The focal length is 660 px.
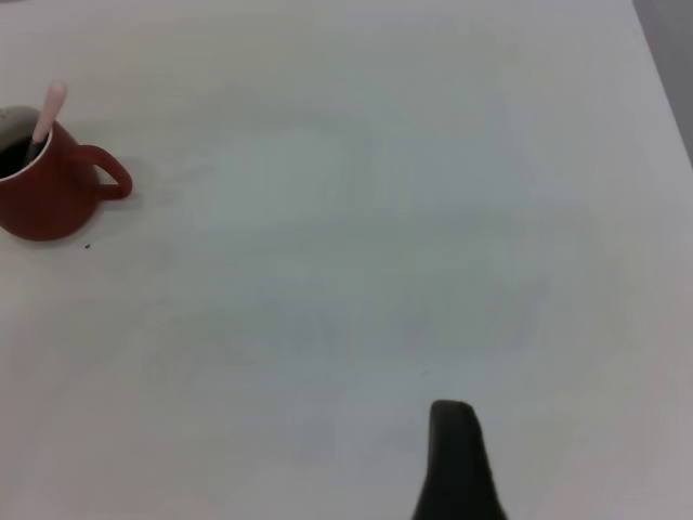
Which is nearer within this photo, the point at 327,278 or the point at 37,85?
the point at 327,278

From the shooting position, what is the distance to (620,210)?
0.557 metres

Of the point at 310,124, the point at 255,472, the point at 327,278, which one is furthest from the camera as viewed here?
the point at 310,124

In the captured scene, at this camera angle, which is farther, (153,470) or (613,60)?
(613,60)

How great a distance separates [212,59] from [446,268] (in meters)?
0.334

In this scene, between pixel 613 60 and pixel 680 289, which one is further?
pixel 613 60

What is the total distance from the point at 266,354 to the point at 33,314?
7.82 inches

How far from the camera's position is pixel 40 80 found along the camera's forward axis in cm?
67.7

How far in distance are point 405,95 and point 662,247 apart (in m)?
0.266

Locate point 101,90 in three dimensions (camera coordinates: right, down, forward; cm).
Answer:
(-23.9, -17.5, 66.4)

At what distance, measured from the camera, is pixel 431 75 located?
2.124 feet

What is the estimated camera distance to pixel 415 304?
526mm

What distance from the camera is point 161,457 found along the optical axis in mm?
478

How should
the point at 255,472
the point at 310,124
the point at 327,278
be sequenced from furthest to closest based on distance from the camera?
the point at 310,124
the point at 327,278
the point at 255,472

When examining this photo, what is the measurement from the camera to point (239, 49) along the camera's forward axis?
682 millimetres

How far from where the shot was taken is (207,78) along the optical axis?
66.4cm

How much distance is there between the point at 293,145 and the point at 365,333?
0.663ft

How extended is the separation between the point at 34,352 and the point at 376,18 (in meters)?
0.461

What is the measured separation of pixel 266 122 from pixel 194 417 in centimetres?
28.8

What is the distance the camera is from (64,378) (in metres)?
0.514

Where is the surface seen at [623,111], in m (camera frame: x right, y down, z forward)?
(0.259, -0.142, 0.611)

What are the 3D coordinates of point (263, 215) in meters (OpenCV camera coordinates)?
(-0.068, -0.044, 0.578)

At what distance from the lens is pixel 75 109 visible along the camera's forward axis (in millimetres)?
654
